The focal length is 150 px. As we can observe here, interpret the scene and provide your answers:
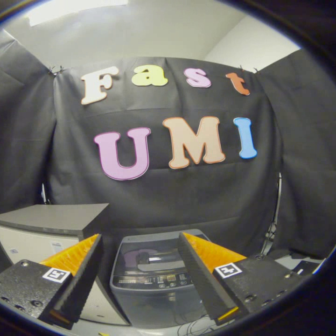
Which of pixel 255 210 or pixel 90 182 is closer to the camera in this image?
pixel 90 182

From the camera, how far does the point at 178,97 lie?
33.2 cm

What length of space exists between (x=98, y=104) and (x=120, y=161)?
0.166 m

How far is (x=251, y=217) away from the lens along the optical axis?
1.149 feet

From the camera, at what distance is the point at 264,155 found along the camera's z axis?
1.177 feet

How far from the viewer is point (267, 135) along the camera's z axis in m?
0.368

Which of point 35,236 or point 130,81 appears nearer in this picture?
point 35,236

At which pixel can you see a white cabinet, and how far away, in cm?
[45, 237], 10.8 cm

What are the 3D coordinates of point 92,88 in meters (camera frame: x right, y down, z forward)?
(-0.178, -0.234, 0.302)

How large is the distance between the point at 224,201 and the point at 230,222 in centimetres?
7.0

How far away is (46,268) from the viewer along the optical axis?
47 mm

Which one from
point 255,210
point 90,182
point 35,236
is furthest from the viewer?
point 255,210

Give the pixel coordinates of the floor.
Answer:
(194, 326)

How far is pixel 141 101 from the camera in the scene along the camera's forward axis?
31.4 cm

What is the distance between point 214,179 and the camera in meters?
0.330

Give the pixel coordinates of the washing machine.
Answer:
[152, 280]

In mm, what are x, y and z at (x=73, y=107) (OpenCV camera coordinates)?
(-217, -171, 290)

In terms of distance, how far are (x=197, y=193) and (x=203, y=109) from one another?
0.223m

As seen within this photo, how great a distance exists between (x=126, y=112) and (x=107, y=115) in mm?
41

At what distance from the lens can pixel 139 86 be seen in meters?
0.325
